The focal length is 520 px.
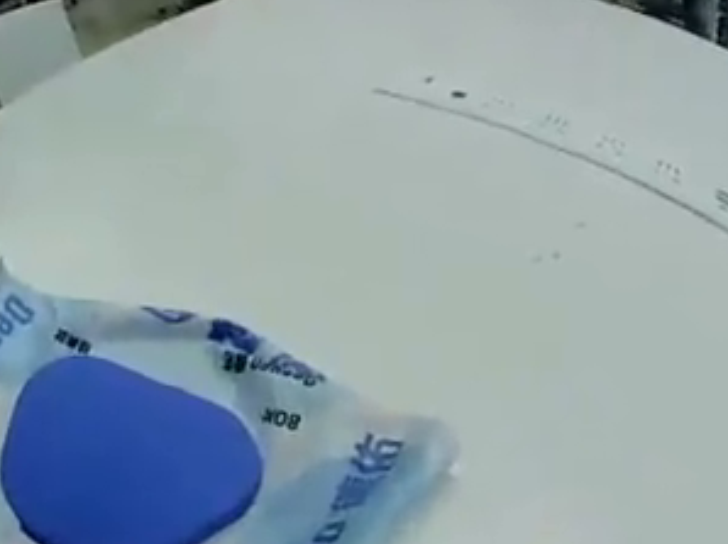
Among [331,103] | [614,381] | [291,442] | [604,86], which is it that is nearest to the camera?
[291,442]

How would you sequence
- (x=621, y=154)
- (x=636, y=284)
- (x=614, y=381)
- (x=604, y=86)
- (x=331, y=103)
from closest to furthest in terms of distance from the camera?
(x=614, y=381) < (x=636, y=284) < (x=621, y=154) < (x=331, y=103) < (x=604, y=86)

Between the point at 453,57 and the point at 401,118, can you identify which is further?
the point at 453,57

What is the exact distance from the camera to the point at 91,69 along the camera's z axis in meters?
0.54

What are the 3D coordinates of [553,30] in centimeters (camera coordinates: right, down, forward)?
(22.2, -28.9, 52.3)

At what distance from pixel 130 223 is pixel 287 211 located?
0.09m

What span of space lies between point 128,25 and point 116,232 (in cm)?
452.4

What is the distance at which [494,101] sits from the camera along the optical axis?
359 mm

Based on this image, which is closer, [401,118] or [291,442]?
[291,442]

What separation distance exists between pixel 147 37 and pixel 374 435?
654mm

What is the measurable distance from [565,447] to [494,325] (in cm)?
5.8

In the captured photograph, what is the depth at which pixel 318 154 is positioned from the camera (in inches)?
11.97

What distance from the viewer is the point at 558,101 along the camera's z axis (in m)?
0.36

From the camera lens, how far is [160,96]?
41.5 cm

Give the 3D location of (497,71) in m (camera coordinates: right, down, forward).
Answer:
(0.115, -0.173, 0.405)

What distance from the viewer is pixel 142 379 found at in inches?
6.84

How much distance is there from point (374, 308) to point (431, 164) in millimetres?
117

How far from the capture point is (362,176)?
0.927 feet

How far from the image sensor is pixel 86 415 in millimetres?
162

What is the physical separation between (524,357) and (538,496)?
5.6 cm

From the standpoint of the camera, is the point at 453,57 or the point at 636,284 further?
the point at 453,57

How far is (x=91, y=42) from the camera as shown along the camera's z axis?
140.38 inches

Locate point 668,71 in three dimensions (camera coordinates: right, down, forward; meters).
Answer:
(0.330, -0.235, 0.458)
